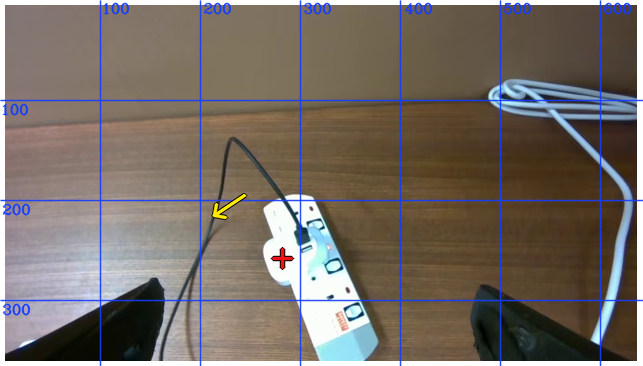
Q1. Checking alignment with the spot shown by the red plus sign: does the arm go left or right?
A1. Left.

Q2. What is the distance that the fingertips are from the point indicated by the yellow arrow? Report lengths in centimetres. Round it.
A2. 36 cm.

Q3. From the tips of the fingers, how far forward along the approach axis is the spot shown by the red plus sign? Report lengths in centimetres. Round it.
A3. 20 cm.

